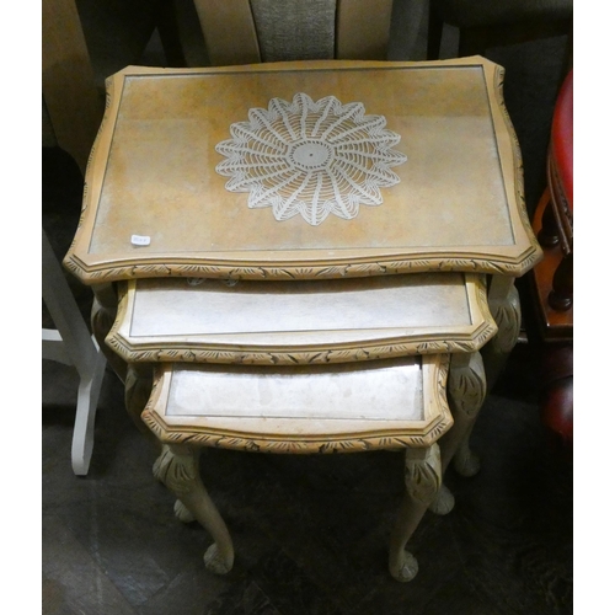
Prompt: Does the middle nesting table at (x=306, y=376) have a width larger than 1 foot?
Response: Yes.

